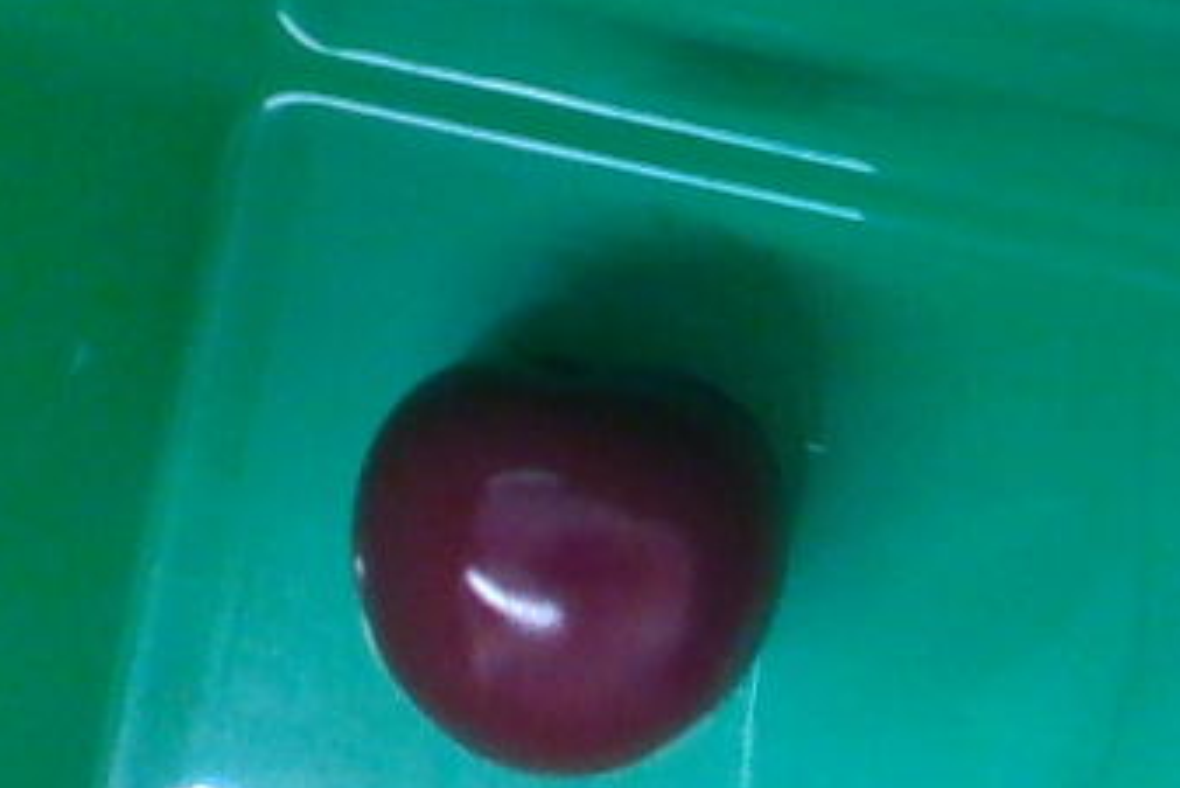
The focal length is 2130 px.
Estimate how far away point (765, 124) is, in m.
0.287
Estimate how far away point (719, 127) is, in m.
0.288
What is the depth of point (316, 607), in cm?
29.8
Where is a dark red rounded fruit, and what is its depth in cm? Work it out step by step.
Position in the image: (568, 530)
Opposite edges: (358, 569), (779, 569)
Apparent size = 779 − 358 = 421 px
True size ≈ 5.1 cm
Depth = focal length × true size / apparent size = 2130 × 5.1 / 421 = 25.8 cm
